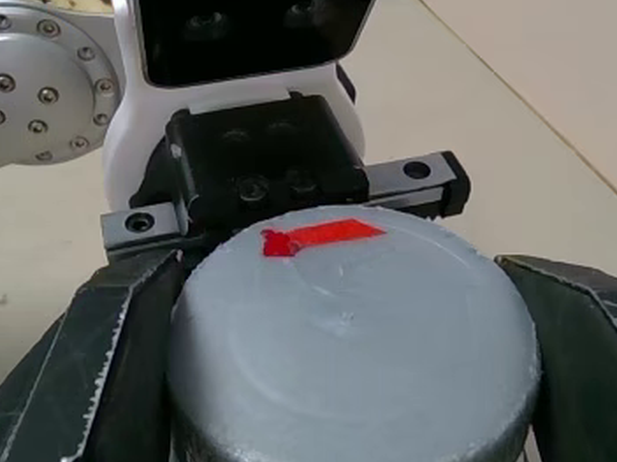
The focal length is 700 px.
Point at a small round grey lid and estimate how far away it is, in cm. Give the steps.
Location: (354, 380)
Edge pixels: (169, 374), (538, 374)
Span in pixels = 538 − 169 = 369 px
Real span ≈ 4.3 cm
Depth = focal length × real span / span in pixels = 700 × 4.3 / 369 = 8.2 cm
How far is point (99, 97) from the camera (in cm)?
21.4
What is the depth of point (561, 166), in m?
0.43
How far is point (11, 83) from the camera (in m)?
0.20
